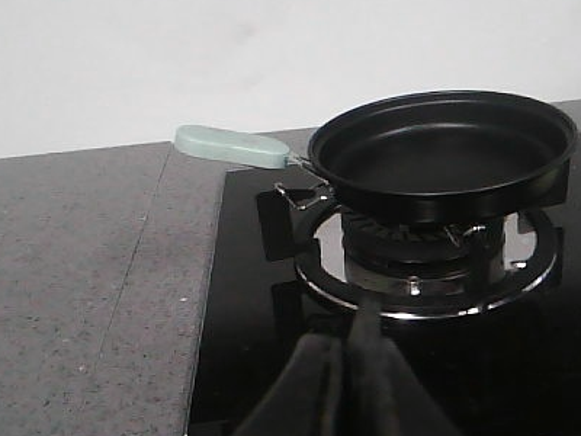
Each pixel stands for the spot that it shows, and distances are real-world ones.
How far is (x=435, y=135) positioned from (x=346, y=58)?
0.750ft

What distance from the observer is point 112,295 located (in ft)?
1.622

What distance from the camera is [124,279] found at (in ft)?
1.674

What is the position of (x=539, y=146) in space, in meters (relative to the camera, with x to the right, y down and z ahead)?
(0.162, -0.047, 0.452)

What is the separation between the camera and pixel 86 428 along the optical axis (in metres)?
0.380

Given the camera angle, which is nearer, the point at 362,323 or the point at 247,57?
the point at 362,323

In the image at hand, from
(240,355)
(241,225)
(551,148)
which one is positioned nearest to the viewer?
(240,355)

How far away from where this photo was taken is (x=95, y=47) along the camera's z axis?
2.297ft

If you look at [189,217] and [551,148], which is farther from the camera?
[189,217]

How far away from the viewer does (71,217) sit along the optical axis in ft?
2.007

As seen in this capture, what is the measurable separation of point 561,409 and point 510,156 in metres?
0.187

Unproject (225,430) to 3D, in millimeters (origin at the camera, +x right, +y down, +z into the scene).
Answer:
(-32, 107, 362)

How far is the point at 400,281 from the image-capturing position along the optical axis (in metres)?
0.438

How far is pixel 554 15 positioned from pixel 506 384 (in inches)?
18.24

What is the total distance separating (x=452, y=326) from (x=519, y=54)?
40.3 cm

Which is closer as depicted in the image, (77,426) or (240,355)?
(77,426)

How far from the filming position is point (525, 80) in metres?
0.723

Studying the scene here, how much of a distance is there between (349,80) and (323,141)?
26.9 cm

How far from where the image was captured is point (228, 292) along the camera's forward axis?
0.471 m

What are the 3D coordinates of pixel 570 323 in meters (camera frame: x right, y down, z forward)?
(0.160, 0.060, 0.397)

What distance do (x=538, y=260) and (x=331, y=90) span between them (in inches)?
13.48

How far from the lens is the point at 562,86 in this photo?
28.61 inches

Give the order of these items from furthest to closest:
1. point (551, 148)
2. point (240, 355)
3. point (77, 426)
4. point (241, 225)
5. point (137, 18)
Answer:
point (137, 18)
point (241, 225)
point (551, 148)
point (240, 355)
point (77, 426)
